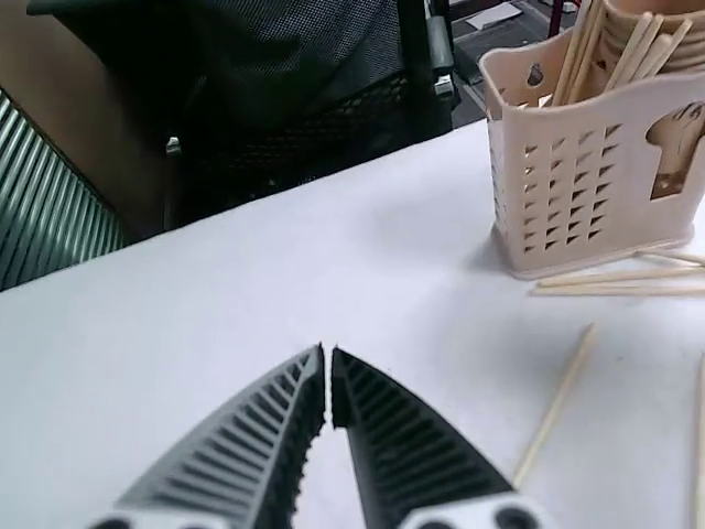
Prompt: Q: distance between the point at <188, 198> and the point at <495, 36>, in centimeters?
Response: roughly 159.2 centimeters

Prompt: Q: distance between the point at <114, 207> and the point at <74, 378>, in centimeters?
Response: roughly 83.2 centimeters

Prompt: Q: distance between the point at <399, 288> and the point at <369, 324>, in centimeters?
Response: roughly 4.2 centimeters

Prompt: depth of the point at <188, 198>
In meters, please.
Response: It's about 0.960 meters away.

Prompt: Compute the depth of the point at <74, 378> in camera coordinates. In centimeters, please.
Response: 45.6 centimeters or so.

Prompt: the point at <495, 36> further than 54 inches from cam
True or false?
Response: true

